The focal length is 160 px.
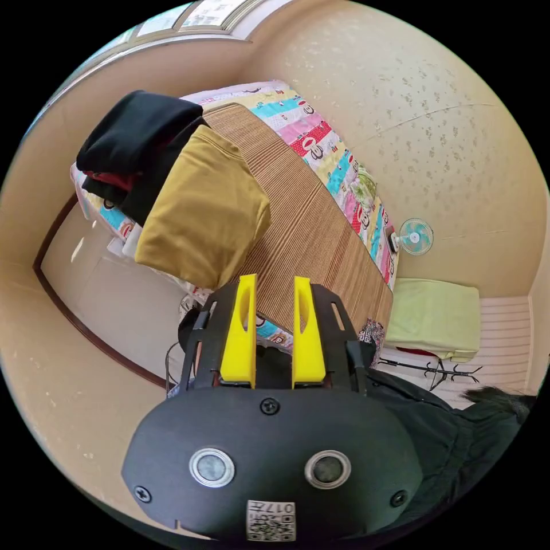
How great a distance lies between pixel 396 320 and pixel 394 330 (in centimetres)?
15.9

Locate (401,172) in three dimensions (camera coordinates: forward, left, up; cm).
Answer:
(105.8, -117.2, 104.1)

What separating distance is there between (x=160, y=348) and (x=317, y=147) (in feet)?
6.227

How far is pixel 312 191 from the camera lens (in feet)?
2.628

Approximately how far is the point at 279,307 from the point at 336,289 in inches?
16.40

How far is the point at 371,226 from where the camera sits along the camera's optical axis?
4.146 ft

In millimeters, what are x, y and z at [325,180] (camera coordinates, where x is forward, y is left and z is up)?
(885, -295, 640)

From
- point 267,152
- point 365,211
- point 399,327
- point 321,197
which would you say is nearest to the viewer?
point 267,152

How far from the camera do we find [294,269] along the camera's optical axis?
0.742m

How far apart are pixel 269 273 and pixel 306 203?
0.428 m

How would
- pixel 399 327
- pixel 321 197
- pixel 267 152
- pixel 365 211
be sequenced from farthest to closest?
pixel 399 327 > pixel 365 211 > pixel 321 197 > pixel 267 152

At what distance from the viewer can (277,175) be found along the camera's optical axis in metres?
0.646

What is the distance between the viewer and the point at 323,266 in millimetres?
856

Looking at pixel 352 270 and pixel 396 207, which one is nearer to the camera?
pixel 352 270

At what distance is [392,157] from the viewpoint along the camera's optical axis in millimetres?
994

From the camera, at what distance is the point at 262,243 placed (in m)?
0.630

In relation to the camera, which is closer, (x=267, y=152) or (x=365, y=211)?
(x=267, y=152)

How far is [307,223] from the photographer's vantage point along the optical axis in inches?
30.58

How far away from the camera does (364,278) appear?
3.759 ft

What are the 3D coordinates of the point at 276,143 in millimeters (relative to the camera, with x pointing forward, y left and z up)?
(640, 11, 694)

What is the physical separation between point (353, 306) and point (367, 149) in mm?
1425

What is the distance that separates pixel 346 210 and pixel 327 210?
0.802 ft

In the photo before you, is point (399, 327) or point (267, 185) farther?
point (399, 327)
